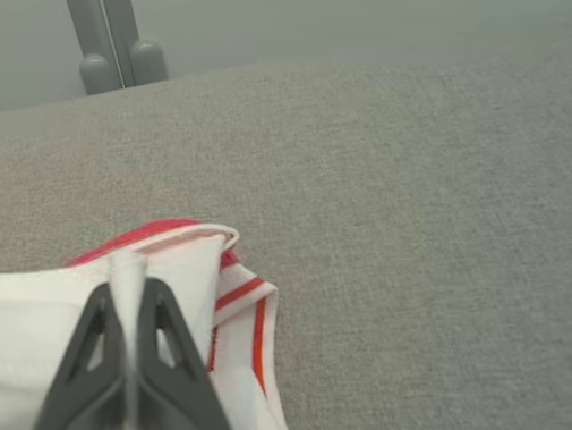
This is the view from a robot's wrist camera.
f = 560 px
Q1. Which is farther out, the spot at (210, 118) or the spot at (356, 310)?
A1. spot at (210, 118)

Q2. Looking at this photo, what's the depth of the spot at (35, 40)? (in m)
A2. 0.600

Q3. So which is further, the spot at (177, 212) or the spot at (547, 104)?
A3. spot at (547, 104)

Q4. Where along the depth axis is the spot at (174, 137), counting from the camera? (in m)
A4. 0.311

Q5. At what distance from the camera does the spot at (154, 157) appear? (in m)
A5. 0.298

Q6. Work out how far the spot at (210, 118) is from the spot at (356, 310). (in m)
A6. 0.149

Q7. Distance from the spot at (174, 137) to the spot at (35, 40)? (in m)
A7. 0.397

